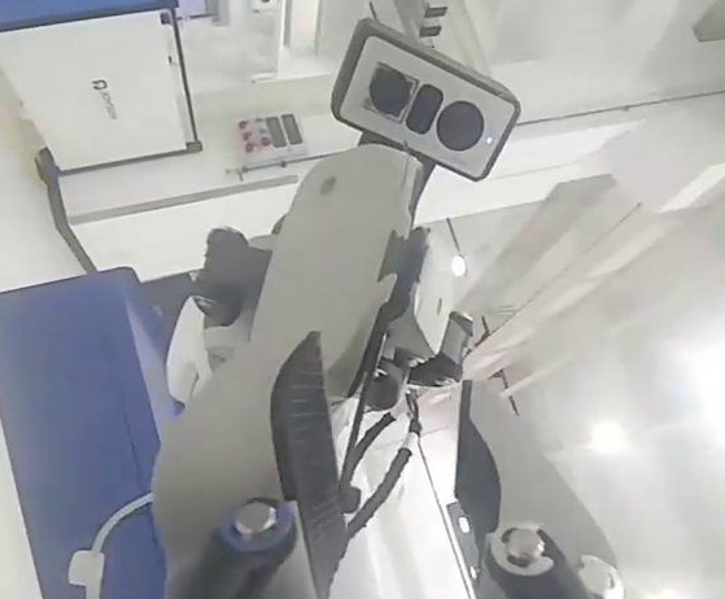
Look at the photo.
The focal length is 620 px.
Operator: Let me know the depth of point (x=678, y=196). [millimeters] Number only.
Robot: 5552
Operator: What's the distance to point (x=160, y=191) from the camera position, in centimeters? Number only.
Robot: 485.3
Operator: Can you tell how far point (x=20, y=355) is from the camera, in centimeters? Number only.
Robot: 75.4
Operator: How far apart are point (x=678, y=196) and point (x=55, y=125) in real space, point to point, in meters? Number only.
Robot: 4.985
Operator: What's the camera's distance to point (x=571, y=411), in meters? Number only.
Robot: 7.812
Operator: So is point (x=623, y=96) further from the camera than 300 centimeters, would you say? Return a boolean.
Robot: True
